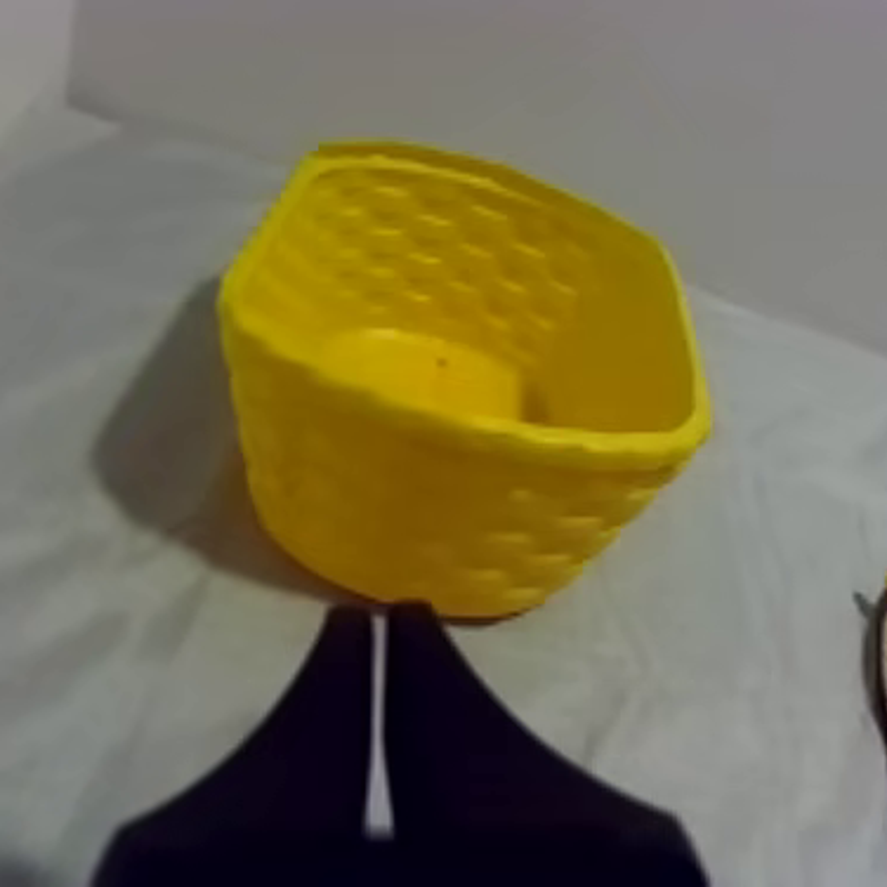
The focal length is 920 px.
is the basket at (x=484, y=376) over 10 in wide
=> no
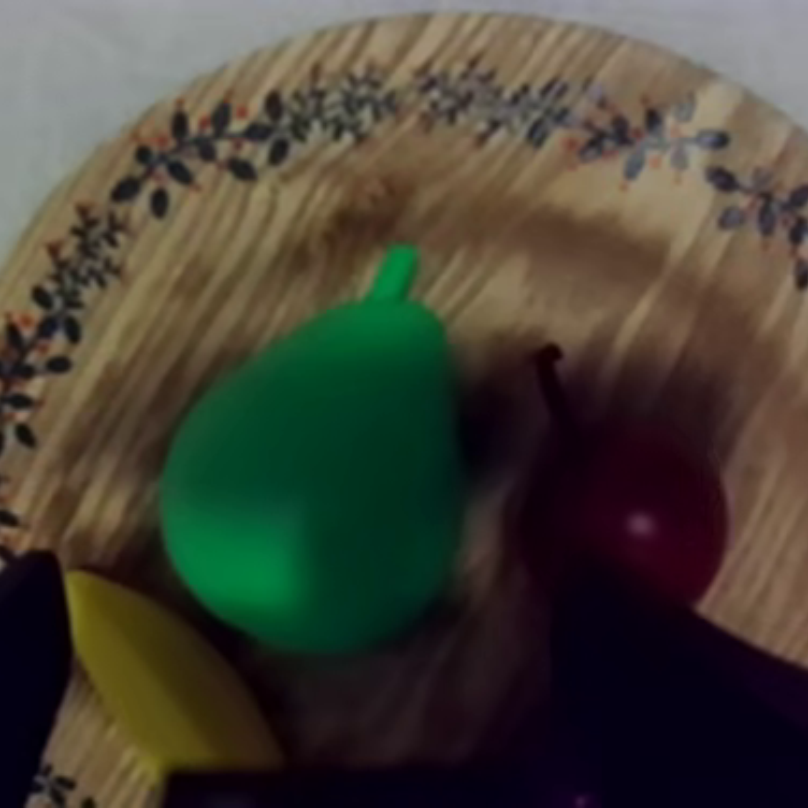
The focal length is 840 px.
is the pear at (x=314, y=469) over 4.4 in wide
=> no
